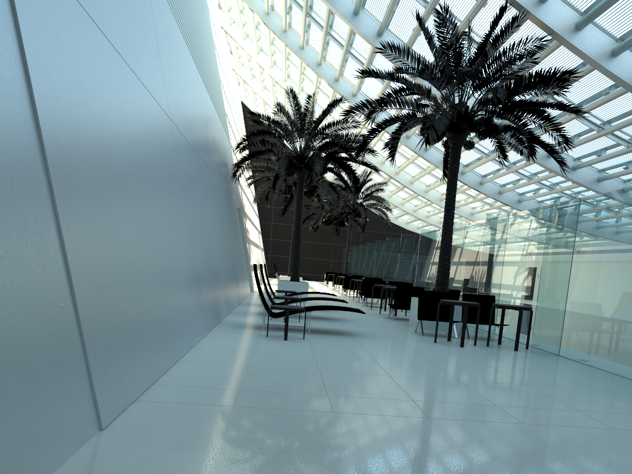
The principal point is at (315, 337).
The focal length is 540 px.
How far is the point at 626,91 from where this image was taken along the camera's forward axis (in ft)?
40.2

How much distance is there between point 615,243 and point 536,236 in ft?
8.44

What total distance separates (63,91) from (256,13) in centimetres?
2171

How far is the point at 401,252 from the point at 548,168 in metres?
5.63

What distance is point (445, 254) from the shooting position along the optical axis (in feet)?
40.1

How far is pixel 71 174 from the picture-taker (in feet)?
12.2

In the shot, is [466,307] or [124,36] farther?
[466,307]

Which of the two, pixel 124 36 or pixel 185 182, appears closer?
pixel 124 36

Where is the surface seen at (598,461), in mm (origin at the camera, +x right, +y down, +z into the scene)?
(1981, 870, 3767)

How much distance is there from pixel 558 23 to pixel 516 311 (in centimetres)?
611

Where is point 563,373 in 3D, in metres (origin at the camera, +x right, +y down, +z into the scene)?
(3.42, 0.50, 7.44)

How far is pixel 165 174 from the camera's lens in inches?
277

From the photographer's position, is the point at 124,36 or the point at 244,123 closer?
the point at 124,36

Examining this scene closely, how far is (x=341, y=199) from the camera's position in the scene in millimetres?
31334

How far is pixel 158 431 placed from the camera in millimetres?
3663

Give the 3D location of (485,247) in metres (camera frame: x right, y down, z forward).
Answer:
(3.71, -1.95, 11.77)

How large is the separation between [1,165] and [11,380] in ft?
3.74

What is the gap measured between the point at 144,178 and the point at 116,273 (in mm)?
1913

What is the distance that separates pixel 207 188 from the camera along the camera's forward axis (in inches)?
445

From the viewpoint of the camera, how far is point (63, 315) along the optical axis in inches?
129

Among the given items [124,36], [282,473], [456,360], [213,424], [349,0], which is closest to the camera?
[282,473]

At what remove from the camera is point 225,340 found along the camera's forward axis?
26.3 feet

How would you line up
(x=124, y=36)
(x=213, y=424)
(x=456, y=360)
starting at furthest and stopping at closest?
(x=456, y=360), (x=124, y=36), (x=213, y=424)
